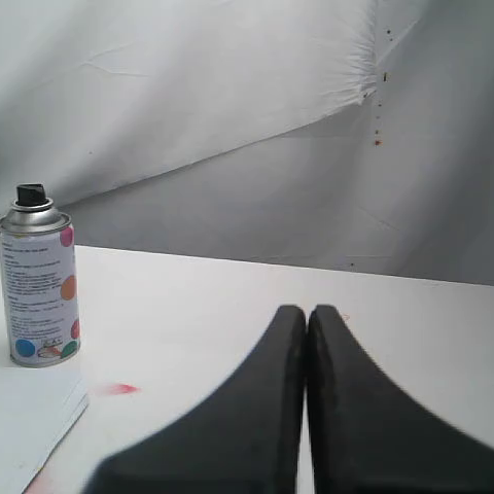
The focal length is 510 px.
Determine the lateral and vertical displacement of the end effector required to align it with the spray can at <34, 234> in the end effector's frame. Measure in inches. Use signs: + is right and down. [-8.5, 3.1]
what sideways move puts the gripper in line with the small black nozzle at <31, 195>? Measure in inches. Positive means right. -8.8
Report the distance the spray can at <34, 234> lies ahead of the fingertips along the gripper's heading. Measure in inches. 11.6
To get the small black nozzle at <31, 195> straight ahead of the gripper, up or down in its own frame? down
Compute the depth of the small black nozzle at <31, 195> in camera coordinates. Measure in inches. 16.9
